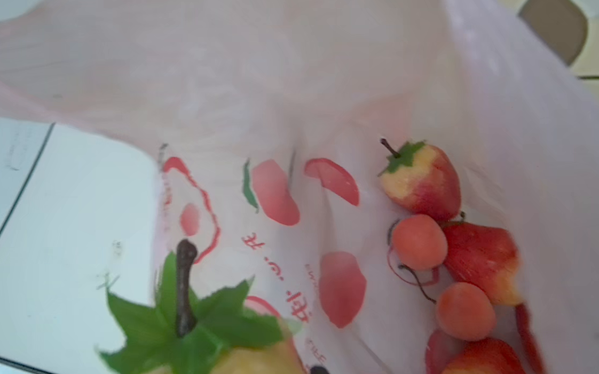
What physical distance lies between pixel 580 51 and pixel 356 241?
30.5 cm

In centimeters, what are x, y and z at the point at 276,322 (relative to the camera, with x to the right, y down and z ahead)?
(-0.6, 2.9, 8.3)

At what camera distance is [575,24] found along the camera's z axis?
417 mm

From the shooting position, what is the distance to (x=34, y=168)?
0.909ft

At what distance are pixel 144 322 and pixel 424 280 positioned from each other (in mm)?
289

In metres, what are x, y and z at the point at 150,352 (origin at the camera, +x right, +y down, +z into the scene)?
(-0.033, 0.034, 0.074)

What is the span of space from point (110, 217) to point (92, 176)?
3.9 cm

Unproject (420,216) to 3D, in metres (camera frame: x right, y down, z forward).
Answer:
(0.094, 0.023, 0.322)

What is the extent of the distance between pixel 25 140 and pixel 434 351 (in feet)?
1.266

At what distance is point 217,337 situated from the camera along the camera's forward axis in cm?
7.5

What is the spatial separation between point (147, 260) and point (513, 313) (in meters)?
0.294

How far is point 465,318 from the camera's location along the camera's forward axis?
0.972ft

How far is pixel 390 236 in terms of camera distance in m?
0.338

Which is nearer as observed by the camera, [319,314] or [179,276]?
[179,276]

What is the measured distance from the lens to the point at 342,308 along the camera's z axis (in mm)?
303

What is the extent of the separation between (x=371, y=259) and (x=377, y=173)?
0.079 m

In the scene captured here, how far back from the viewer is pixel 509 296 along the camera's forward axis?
0.305m

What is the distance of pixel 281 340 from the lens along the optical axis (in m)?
0.080

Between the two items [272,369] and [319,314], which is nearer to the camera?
[272,369]

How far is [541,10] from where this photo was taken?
426mm
